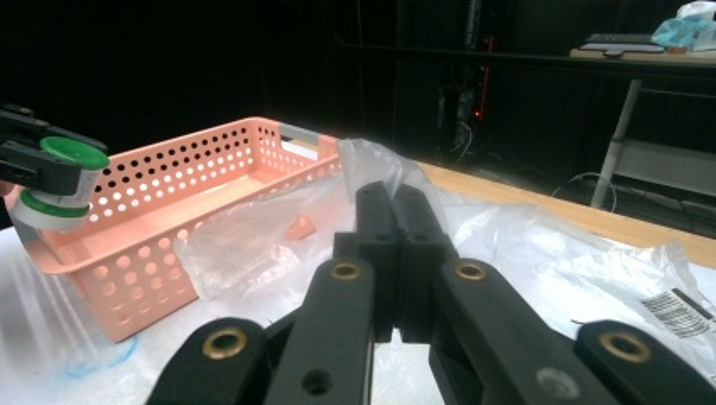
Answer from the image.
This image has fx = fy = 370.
**Compute the depth of the jar at <80, 179> in camera coordinates.**
about 23.9 cm

**point <613, 86> further from lens than point <31, 167>
Yes or no?**
yes

**Check the photo: how much farther is point <203, 115> than point <22, 351>?**
about 97.0 cm

**Compared with point <374, 242>, is point <539, 81> closer to the camera? Yes or no?**
no

**Would point <578, 292> be more than 15 cm from the camera in this shot? Yes or no?**
yes

